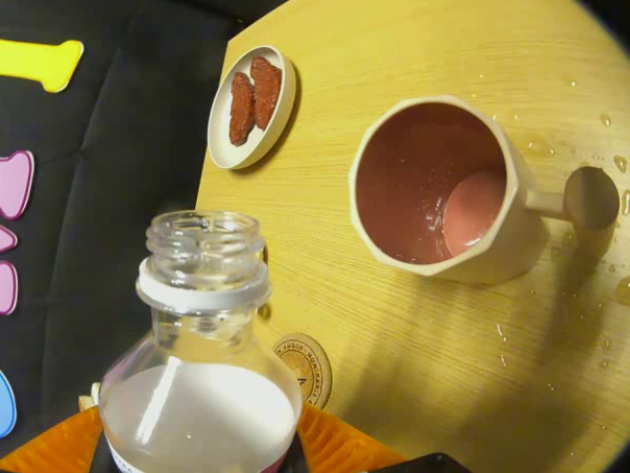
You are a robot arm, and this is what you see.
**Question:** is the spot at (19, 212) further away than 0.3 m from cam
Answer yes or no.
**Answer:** Yes.

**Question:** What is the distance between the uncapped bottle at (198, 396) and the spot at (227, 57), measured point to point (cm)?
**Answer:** That's roughly 79.4 cm.

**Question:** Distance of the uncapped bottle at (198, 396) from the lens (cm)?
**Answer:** Depth: 7.6 cm.

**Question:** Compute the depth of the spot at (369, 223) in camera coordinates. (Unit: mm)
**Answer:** Around 153 mm.

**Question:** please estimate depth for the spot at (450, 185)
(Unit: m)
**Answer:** Close to 0.197 m.

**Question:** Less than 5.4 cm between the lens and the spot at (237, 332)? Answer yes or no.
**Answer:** No.

